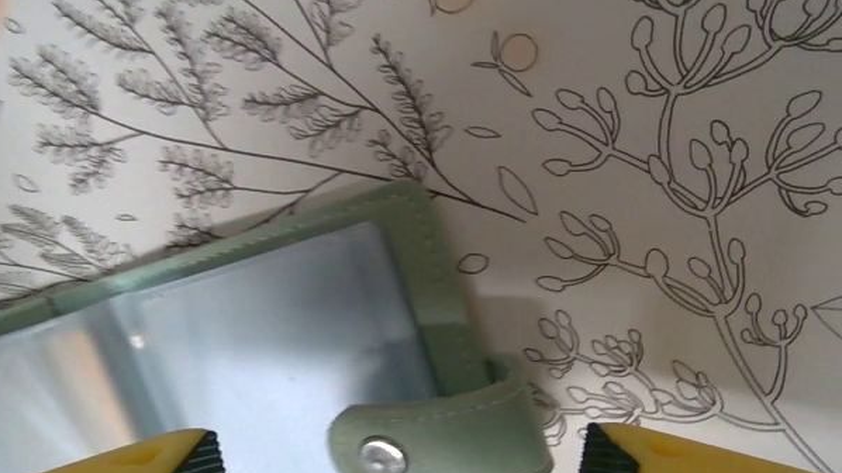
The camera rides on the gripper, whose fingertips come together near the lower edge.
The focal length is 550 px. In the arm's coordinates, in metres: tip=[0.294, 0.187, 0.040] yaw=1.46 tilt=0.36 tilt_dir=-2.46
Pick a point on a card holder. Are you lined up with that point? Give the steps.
Card holder: at (314, 339)
Where the gripper would land: (416, 421)
Gap right in the picture ~ -0.026 m
Gap up in the picture ~ 0.008 m
Picture right, in the arm's axes = (cos(yaw), sin(yaw)) = (cos(1.46), sin(1.46)) = (0.111, 0.994)
Picture up, in the arm's axes = (-sin(yaw), cos(yaw)) = (-0.994, 0.111)
Move = gap right * picture right + gap up * picture up = -0.026 * (0.111, 0.994) + 0.008 * (-0.994, 0.111) = (-0.011, -0.025) m
New position = tip + move = (0.294, 0.187) + (-0.011, -0.025) = (0.283, 0.162) m
Distance to move = sqrt((-0.011)**2 + (-0.025)**2) = 0.027 m
Lined up (within 0.02 m)? 0.027 >= 0.02, so no
